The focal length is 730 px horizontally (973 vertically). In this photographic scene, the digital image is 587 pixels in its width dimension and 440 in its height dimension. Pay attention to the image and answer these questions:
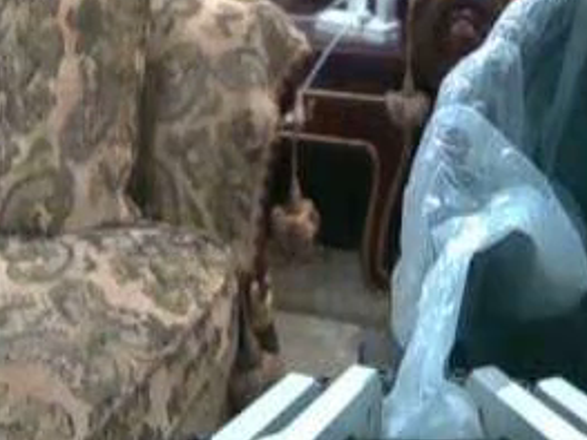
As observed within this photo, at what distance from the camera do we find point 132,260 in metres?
1.061

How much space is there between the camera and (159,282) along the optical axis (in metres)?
1.023

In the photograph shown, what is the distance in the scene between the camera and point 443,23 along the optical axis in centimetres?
153.6

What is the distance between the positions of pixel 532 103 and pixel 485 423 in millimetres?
94

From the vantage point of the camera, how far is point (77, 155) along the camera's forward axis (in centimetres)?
112.0

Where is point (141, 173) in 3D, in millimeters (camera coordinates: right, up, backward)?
(-240, 61, -1199)

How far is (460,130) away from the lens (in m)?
0.193

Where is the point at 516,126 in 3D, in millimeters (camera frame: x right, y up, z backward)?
(67, 21, -211)

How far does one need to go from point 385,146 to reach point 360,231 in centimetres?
25.4

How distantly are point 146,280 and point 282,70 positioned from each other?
14.20 inches

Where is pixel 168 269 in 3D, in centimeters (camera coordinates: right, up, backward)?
(-17.2, -4.7, -105.4)

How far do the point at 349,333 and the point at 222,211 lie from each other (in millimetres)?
649

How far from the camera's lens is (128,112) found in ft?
3.782

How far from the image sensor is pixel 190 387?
0.994 meters

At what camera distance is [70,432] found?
31.97 inches

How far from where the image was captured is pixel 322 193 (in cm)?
192.1
